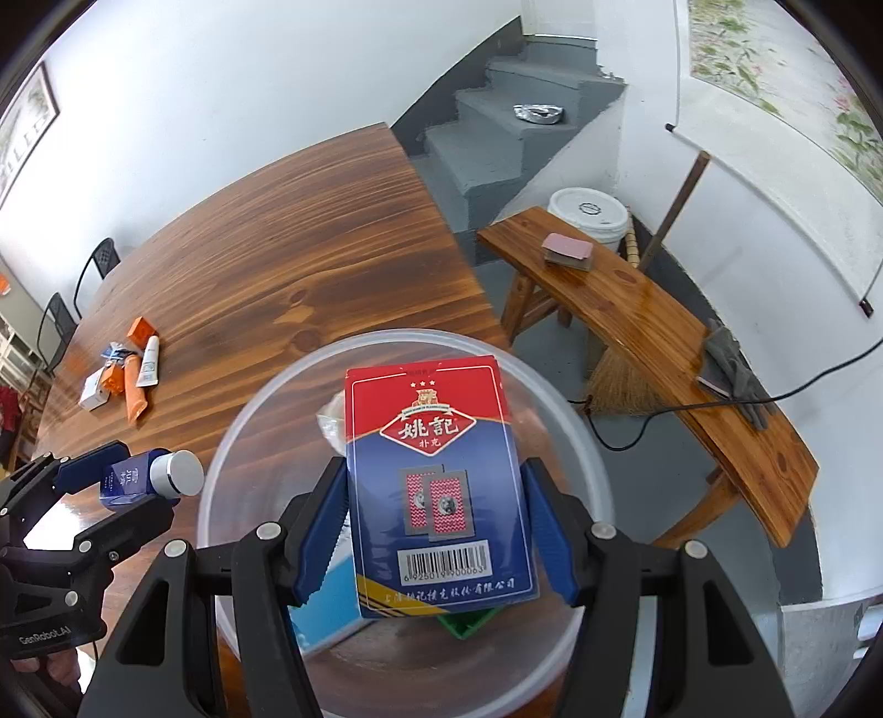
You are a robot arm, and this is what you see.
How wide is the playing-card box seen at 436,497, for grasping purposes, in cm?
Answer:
Maybe 5.5 cm.
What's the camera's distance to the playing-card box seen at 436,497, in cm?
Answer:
Looks like 10.2 cm.
